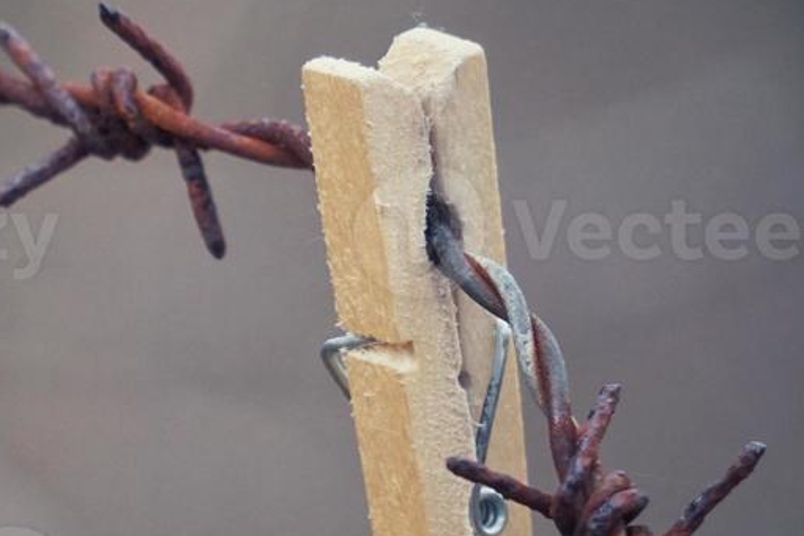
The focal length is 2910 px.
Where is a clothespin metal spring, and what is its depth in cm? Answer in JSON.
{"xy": [484, 431], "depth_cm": 27.5}
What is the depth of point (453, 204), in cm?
27.1
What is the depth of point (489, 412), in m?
0.275
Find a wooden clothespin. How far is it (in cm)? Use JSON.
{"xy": [434, 409], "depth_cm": 26.8}
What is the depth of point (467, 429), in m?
0.271
